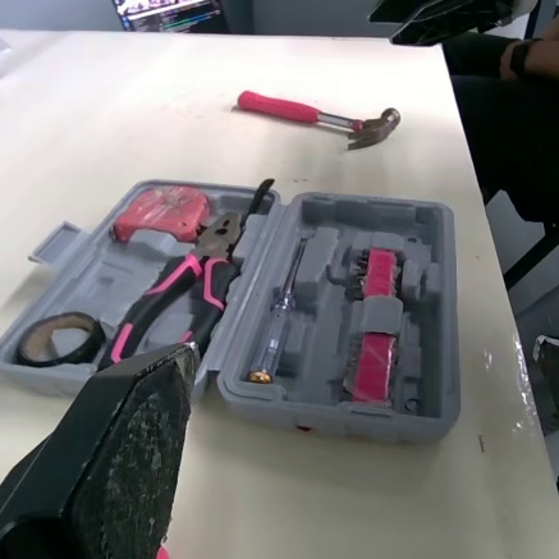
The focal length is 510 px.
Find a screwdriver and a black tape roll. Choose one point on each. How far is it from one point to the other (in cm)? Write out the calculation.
Screwdriver: pixel (267, 354), depth ≈ 27.0 cm
Black tape roll: pixel (35, 339), depth ≈ 26.9 cm
Difference in the image plane ≈ 12.6 cm
Depth difference = 27.0 − 26.9 = 0.1 cm
Distance = √(difference in the image plane² + depth difference²) = √(12.6² + 0.1²) = 12.6 cm
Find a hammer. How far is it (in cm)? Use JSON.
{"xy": [367, 133], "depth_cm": 47.1}
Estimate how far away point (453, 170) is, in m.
0.435
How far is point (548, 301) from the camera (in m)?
0.445
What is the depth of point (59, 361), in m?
0.257
